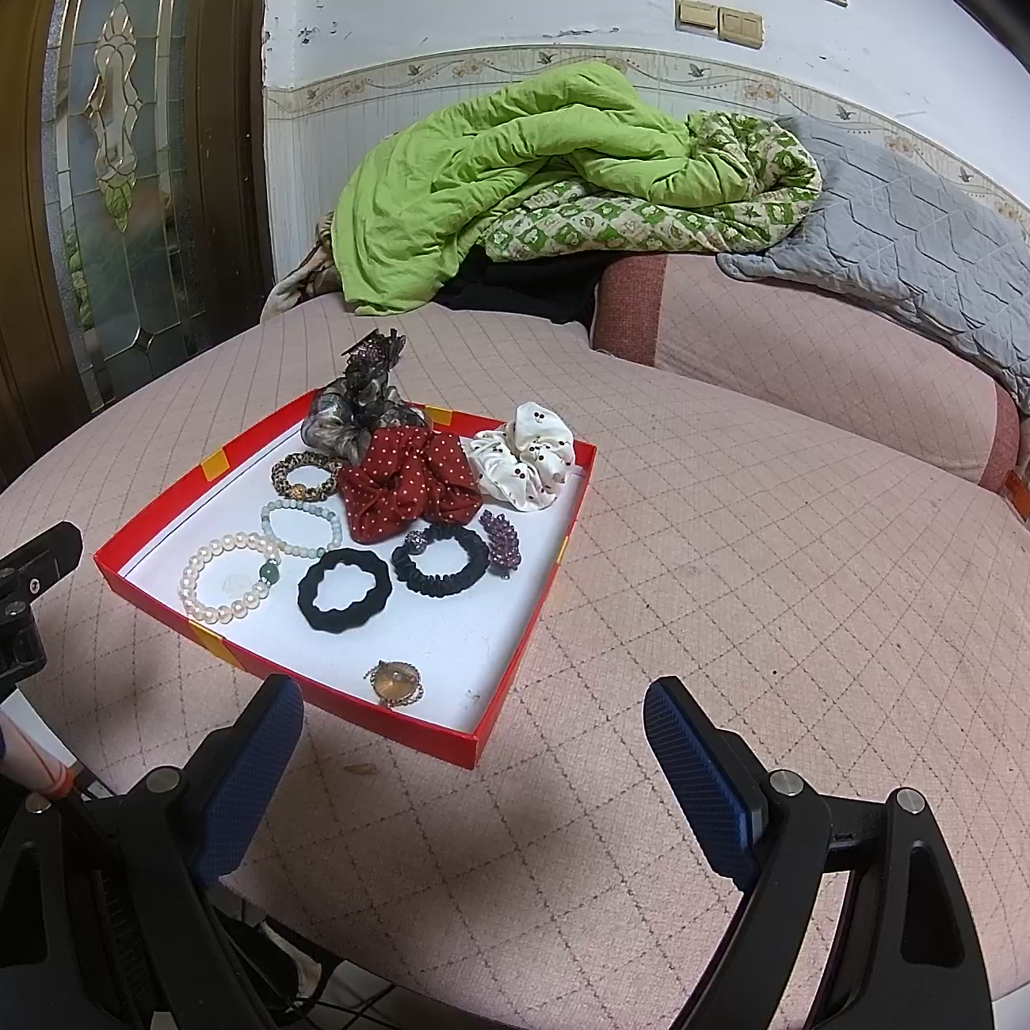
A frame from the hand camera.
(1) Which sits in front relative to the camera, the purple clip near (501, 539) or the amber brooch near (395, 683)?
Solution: the amber brooch
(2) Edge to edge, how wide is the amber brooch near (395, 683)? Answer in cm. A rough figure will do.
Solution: 2 cm
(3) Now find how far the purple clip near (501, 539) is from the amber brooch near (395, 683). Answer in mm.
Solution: 118 mm
